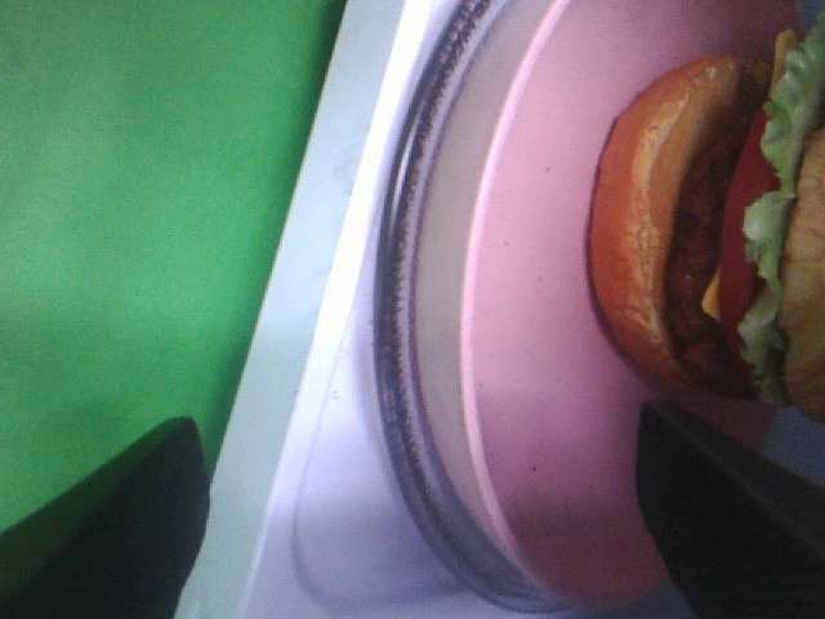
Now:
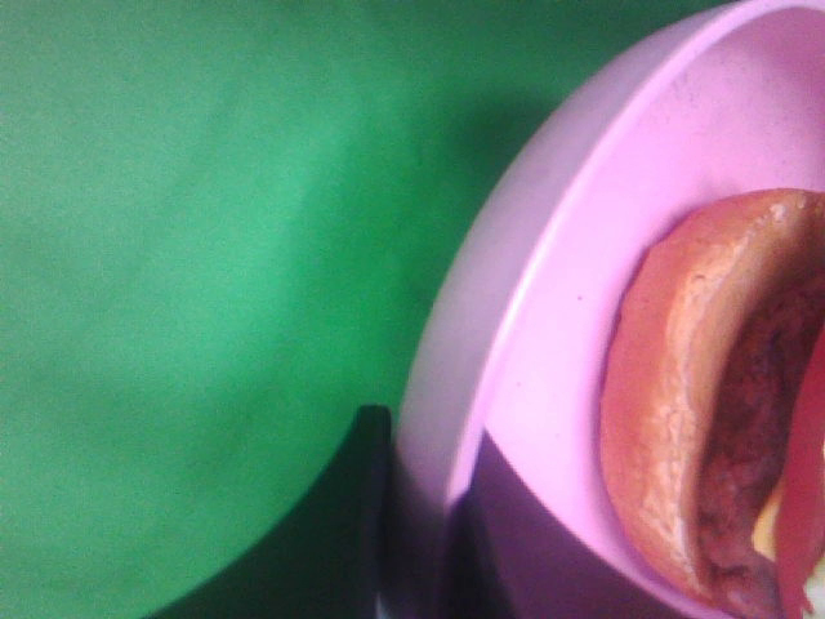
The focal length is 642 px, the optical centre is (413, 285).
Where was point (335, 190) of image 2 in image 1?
out of view
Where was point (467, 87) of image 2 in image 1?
out of view
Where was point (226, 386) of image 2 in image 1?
out of view
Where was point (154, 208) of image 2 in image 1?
out of view
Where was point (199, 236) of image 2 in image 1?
out of view
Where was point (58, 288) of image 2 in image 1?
out of view
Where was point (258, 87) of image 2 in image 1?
out of view
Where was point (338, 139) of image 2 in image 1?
out of view
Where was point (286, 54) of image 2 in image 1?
out of view
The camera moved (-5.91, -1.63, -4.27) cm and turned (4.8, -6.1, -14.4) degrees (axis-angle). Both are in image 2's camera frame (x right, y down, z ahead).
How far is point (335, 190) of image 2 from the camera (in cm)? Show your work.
In image 1: out of view, so can't triangulate
Depth by eye ≈ 19.5 cm
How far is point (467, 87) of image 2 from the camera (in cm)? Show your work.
In image 1: out of view, so can't triangulate
Depth by eye ≈ 21.2 cm
